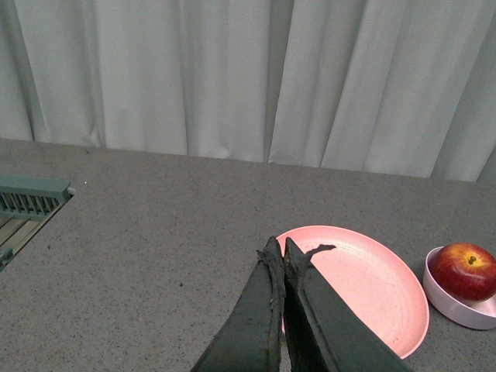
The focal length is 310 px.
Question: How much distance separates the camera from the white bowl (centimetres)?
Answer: 37.9

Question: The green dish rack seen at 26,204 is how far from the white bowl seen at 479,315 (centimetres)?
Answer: 78.5

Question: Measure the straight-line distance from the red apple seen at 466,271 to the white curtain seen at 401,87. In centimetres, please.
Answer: 40.4

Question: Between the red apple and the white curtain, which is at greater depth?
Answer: white curtain

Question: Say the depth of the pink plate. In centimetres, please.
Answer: 44.5

